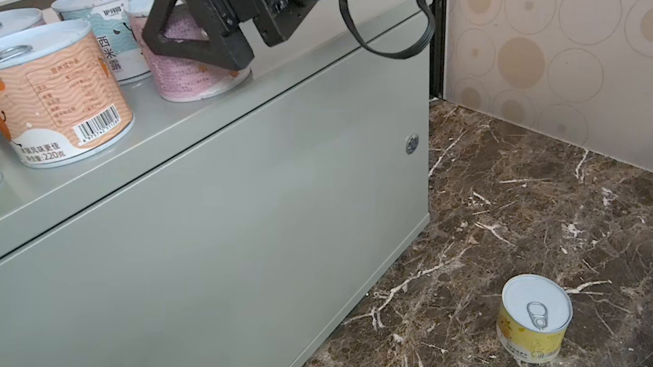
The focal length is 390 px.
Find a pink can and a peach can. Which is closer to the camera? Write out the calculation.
Pink can: at (188, 81), depth ≈ 28.6 cm
Peach can: at (39, 73), depth ≈ 22.1 cm
Depths: 22.1 < 28.6
Closer: peach can
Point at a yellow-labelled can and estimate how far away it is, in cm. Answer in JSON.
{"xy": [535, 308], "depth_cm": 45.8}
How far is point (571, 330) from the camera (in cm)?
49.3
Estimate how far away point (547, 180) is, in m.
0.70
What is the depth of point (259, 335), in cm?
41.7
